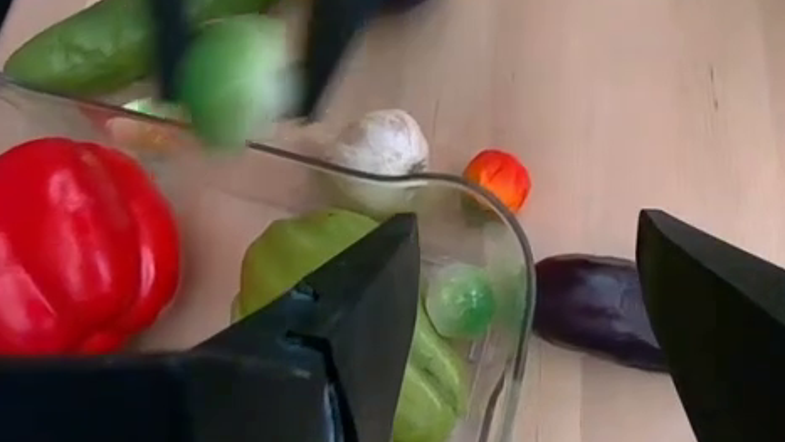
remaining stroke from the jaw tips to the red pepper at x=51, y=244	7.5 cm
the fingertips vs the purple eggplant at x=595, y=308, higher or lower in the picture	higher
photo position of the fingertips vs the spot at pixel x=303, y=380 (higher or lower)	higher
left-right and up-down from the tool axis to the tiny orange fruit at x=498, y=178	0.1 cm right and 4.2 cm down
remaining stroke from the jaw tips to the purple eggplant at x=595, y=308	8.0 cm
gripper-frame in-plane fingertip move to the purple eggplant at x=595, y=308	3.7 cm right and 7.7 cm down
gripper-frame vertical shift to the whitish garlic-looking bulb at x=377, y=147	2.7 cm down
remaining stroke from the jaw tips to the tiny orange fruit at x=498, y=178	12.3 cm
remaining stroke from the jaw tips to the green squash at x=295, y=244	8.0 cm
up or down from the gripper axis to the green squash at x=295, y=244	down
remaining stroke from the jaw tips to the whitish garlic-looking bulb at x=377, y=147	12.2 cm
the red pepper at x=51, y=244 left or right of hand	left
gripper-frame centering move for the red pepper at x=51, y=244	16.2 cm left and 4.7 cm down
